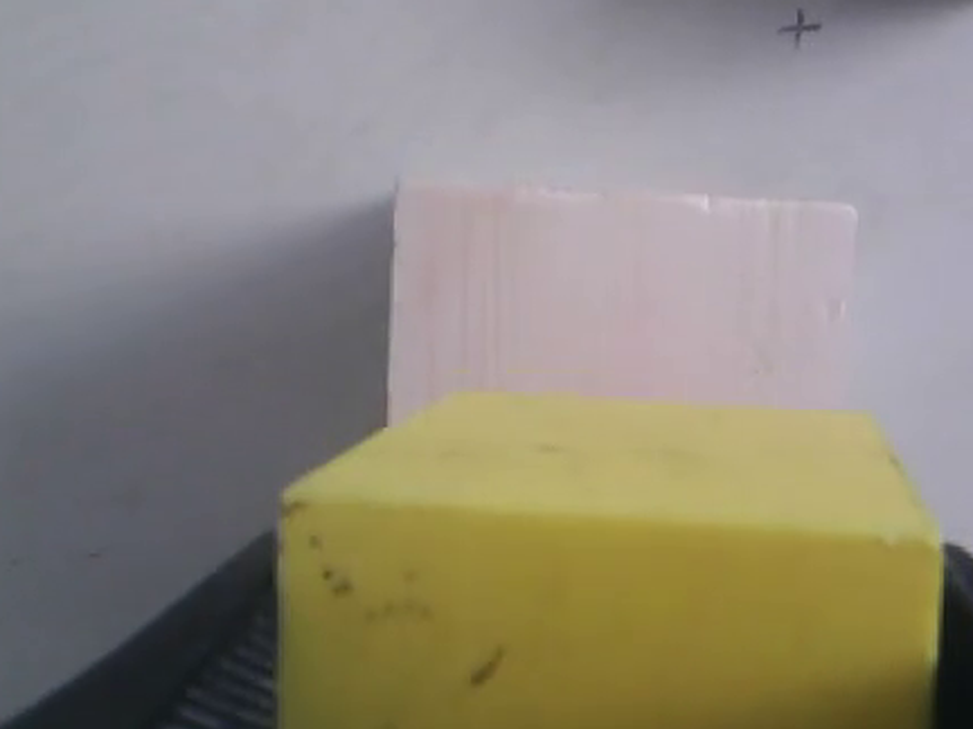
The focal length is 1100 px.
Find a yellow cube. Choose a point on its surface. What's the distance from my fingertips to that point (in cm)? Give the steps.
Where the fingertips would meet: pixel (626, 618), depth ≈ 12.0 cm
Yellow cube: pixel (606, 649), depth ≈ 9.0 cm
Forward = object depth - fingertip depth = 9.0 - 12.0 = -3.0 cm
Right of the fingertips ≈ -0.2 cm
Down from the fingertips ≈ -0.6 cm
Total distance = √(forward² + right² + down²) = √((-3.0)² + (-0.2)² + (-0.6)²) = 3.1 cm
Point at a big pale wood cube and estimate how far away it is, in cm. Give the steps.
Location: (638, 295)
Edge pixels: (392, 303), (849, 311)
Size in pixels = √((849 - 392)² + (311 - 303)²) = 457 px
True size ≈ 7.9 cm
Distance = focal length × true size / size in pixels = 1100 × 7.9 / 457 = 19.0 cm
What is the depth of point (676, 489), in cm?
9.8
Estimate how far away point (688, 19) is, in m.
0.264
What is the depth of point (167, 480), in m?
0.262
